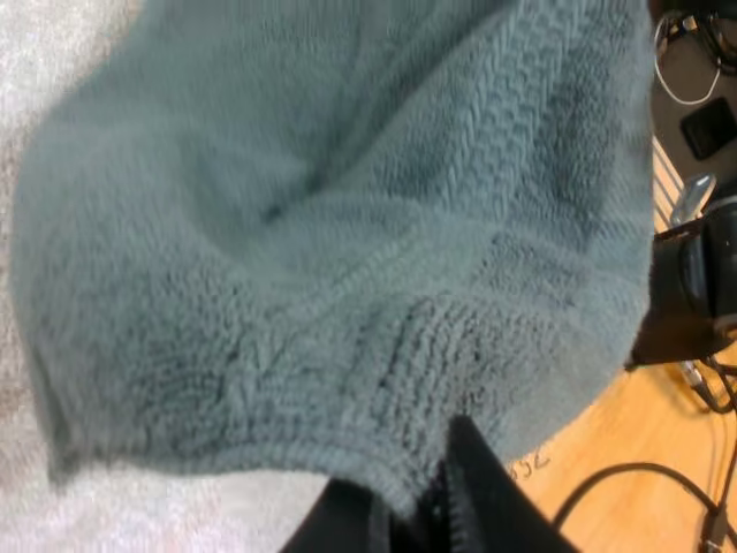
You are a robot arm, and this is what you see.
Compared to the spot at pixel (223, 512), how much farther from the lens is the spot at pixel (678, 173) in millimetres?

By about 267 millimeters.

Does the spot at pixel (36, 72) appear closer to the camera than the spot at pixel (571, 500) in this picture? (Y/N)

Y

which of the spot at pixel (641, 498) and the spot at pixel (75, 45) does the camera see from farther away

The spot at pixel (641, 498).

Camera distance of the spot at pixel (692, 531) in millimetres?

That's 574 millimeters.

Calculate the distance from the spot at pixel (641, 498) to the spot at pixel (571, 500). Report lengths in millimetres.

They're about 75 millimeters apart.

